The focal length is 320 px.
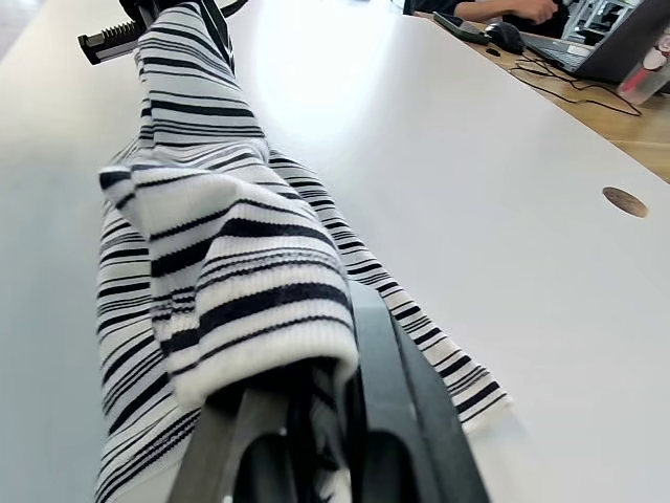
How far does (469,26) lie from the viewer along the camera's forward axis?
726 millimetres

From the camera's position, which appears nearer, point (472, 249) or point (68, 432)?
point (68, 432)

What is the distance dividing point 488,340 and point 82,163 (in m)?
0.305

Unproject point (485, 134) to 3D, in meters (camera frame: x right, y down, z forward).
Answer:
(0.178, -0.157, 0.375)

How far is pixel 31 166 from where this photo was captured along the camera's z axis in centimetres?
22.7

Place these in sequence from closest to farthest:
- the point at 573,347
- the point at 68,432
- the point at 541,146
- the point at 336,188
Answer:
the point at 68,432 < the point at 573,347 < the point at 336,188 < the point at 541,146

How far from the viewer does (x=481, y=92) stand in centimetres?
46.9

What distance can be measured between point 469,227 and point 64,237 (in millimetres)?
279

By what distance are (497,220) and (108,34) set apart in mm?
327

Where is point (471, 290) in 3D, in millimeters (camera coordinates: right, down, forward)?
(91, 15, 210)

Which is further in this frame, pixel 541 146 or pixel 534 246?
pixel 541 146

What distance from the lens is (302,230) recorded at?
7.2cm

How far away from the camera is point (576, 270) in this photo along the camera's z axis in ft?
0.795

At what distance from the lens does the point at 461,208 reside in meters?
0.271

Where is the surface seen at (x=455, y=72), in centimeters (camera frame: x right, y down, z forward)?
(19.6, -31.4, 51.2)

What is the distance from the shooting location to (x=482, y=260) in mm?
232

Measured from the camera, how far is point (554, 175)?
1.107ft

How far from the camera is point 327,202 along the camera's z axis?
243mm

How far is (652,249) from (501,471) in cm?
27.0

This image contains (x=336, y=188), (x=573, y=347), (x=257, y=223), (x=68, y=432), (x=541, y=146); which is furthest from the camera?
(x=541, y=146)

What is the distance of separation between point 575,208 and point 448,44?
1.664ft

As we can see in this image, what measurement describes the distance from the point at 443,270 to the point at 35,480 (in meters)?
0.228

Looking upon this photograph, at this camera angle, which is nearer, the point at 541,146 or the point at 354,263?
the point at 354,263
